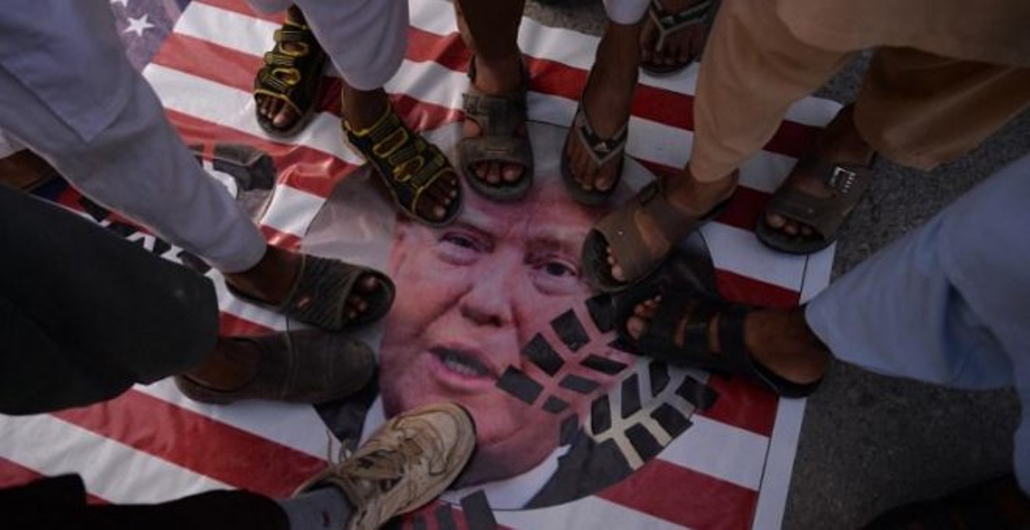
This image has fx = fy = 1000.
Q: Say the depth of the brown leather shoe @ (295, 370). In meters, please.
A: 1.232 meters.
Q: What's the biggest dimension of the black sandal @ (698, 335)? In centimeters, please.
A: 26.7 centimeters.
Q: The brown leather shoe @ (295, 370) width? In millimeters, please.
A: 86 millimeters.
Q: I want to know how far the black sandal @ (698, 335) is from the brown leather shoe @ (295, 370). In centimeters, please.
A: 49.7 centimeters.
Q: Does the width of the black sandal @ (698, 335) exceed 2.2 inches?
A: Yes.
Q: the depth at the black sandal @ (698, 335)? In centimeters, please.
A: 124.1 centimeters.
